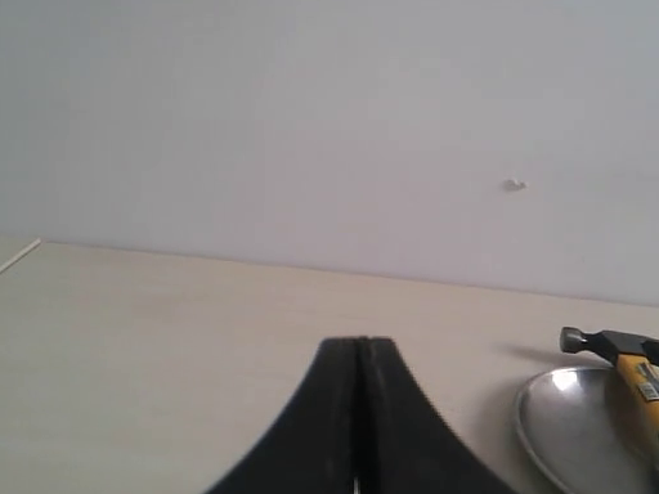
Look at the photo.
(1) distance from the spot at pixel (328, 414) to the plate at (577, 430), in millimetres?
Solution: 458
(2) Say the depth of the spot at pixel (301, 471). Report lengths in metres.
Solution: 0.075
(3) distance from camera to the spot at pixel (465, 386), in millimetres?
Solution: 534
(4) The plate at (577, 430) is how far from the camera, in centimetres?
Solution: 48.9
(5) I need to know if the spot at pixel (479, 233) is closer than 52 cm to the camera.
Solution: No
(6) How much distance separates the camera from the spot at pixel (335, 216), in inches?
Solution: 27.3
